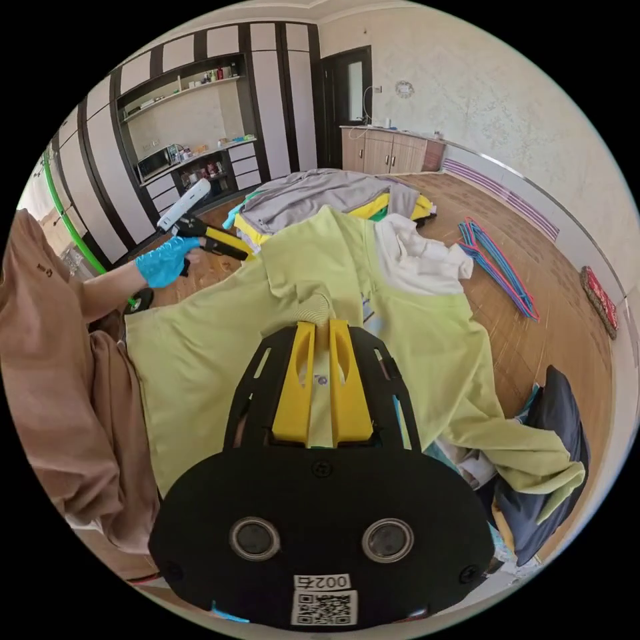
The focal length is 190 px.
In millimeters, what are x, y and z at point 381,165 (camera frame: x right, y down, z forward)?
(756, -1976, 1776)

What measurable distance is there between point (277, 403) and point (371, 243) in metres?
0.550

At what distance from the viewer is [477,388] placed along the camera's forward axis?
0.294 m

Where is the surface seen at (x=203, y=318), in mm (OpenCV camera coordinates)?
(-257, -10, 355)

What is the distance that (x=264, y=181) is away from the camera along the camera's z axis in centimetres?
272.6

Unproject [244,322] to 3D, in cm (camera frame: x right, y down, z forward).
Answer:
(-17.0, -0.1, 38.6)

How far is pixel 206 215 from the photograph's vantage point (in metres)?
2.451

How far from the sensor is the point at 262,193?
755 mm

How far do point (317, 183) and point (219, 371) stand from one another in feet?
3.170

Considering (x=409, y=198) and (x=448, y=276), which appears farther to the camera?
(x=409, y=198)

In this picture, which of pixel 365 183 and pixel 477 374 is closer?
pixel 477 374

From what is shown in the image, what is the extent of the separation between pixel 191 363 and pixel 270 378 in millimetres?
328

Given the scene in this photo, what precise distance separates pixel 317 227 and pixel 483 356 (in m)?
0.572

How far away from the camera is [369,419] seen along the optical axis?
0.063 meters

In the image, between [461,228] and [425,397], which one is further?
[461,228]

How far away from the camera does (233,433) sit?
57 millimetres

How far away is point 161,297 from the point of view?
4.794ft

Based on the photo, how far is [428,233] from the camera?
641 mm

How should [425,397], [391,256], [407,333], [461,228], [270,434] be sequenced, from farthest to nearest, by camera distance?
[461,228] > [391,256] > [407,333] > [425,397] > [270,434]

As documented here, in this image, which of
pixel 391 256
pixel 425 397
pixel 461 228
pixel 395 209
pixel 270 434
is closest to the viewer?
pixel 270 434

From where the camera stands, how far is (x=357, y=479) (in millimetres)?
41

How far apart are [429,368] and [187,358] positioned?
475 millimetres

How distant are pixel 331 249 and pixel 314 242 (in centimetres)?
5.7
